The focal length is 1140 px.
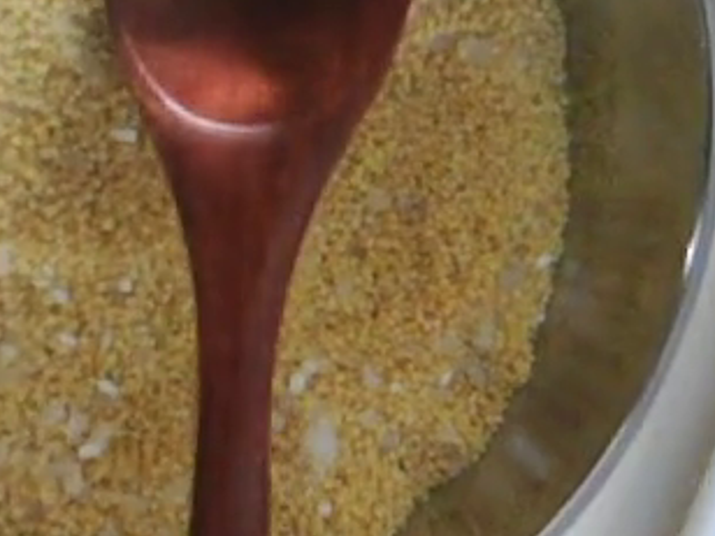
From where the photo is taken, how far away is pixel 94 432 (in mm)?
157

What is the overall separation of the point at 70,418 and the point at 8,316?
0.02 meters

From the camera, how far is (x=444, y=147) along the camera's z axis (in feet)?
0.57

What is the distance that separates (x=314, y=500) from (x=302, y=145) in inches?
2.93

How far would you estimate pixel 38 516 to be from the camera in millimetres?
150

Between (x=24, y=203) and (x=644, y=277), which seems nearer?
(x=24, y=203)

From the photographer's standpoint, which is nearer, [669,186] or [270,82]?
[270,82]

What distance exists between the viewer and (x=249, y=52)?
0.11 metres

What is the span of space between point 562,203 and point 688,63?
1.13 inches

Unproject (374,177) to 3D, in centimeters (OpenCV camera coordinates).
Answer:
(0.2, -1.3, 17.2)

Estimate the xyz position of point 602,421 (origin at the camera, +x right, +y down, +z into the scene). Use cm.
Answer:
(3.6, 2.3, 17.4)

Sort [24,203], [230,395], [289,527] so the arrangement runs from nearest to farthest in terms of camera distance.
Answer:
[230,395] < [24,203] < [289,527]

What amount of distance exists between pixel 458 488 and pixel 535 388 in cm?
2.0

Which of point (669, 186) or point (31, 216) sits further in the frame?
point (669, 186)

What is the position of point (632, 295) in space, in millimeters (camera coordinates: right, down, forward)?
(41, 4, 177)

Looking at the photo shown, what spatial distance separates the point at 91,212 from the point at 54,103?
15 millimetres

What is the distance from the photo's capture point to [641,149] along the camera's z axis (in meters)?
0.17

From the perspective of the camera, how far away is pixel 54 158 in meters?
0.15

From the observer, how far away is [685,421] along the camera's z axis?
273 mm

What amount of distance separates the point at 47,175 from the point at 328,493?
6.2cm

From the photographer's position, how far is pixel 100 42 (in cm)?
15.1

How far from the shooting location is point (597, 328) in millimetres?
180

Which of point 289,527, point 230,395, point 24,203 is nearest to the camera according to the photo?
point 230,395
